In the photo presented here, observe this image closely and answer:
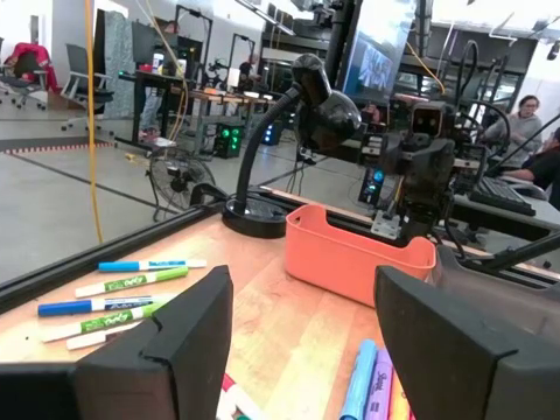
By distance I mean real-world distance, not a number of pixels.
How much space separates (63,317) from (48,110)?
259.41 inches

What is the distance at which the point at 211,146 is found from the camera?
5.321m

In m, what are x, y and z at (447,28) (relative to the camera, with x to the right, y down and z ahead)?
(2.314, -2.511, 5.307)

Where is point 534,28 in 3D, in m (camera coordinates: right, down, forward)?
(3.275, -2.333, 4.963)

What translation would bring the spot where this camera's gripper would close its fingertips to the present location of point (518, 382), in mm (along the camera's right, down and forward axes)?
(28, 4, -55)

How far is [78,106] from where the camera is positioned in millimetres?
5648

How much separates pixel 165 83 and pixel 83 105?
1770 mm

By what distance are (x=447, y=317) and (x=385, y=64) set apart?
1535 mm

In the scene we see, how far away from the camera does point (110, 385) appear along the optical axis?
4.0 centimetres

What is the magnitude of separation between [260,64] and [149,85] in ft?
5.806

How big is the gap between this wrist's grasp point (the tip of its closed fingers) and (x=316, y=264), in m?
0.408

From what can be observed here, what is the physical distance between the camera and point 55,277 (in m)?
0.395

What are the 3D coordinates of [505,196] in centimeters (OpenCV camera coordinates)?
(62.2, -3.7, 106.0)

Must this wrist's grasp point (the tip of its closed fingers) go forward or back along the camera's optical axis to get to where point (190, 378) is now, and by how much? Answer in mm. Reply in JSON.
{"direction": "back", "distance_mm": 43}

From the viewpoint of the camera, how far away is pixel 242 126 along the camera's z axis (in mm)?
5444

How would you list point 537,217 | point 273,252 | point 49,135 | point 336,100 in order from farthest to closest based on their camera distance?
point 49,135, point 537,217, point 336,100, point 273,252

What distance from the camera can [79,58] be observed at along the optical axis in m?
5.080

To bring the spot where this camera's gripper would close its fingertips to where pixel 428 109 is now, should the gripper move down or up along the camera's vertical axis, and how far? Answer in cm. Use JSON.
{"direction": "up", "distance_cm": 17.3}

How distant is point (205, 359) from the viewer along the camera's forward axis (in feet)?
0.248

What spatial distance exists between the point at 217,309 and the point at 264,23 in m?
6.026

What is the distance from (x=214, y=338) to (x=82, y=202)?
313.3 cm

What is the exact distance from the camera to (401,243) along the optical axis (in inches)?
28.63

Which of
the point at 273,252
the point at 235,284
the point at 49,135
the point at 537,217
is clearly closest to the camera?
the point at 235,284

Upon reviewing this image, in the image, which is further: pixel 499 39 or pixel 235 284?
pixel 499 39

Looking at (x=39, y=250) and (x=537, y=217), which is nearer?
(x=537, y=217)

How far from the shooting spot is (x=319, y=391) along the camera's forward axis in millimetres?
340

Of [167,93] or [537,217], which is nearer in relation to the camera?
[537,217]
